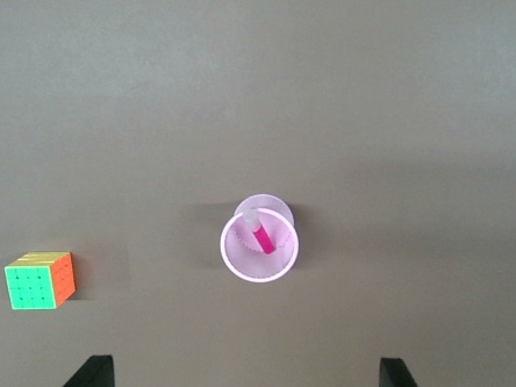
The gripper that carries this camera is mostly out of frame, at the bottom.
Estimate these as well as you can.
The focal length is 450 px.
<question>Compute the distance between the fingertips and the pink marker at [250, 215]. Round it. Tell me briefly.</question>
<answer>It's 0.35 m.</answer>
